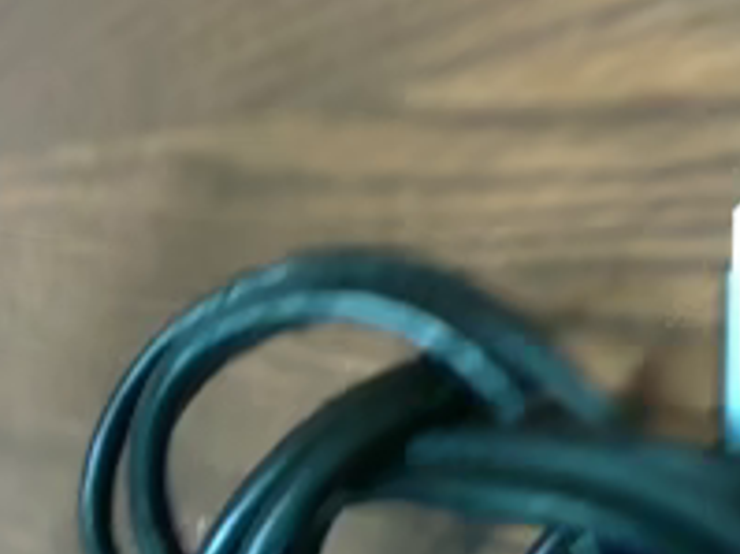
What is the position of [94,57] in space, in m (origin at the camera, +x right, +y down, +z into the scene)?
(-0.066, -0.055, 0.325)

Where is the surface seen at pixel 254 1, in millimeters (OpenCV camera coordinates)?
(-22, -57, 261)

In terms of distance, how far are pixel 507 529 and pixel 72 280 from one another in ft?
0.574

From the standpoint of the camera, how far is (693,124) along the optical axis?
0.159 m

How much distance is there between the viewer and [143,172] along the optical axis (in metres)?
0.297

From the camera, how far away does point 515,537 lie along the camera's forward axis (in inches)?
7.16

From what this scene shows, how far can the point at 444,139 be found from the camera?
0.670 feet

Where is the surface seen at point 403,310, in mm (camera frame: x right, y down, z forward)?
(5, 4, 158)

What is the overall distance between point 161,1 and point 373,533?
0.479 ft

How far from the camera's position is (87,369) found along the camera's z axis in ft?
1.028

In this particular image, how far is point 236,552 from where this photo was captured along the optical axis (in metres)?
0.158

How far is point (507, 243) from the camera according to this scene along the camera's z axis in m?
0.189

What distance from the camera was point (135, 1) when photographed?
0.309 meters

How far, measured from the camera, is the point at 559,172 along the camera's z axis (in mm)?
180
